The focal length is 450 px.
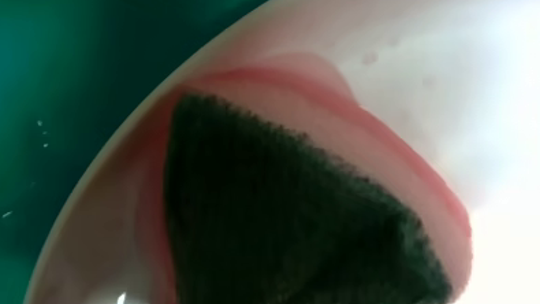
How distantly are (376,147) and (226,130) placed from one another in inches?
1.20

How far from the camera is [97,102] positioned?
81 mm

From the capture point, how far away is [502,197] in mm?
98

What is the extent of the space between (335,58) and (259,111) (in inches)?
0.72

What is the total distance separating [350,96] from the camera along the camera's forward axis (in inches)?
3.55

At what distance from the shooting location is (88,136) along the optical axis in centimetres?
8.2

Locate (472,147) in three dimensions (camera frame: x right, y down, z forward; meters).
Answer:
(0.039, -0.001, 0.095)

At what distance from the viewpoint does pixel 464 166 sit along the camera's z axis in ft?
0.31

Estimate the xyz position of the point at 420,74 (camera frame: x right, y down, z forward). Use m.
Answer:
(0.028, -0.014, 0.090)

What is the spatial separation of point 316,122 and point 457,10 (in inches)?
1.25

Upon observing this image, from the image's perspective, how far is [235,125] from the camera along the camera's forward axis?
81 millimetres

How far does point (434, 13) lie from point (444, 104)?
1.7cm

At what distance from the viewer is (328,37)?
87 millimetres

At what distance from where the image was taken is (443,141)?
9.4 cm

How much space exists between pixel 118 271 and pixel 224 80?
0.147 feet

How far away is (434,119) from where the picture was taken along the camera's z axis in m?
0.09

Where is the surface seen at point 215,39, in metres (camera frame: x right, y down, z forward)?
(-0.010, -0.021, 0.083)
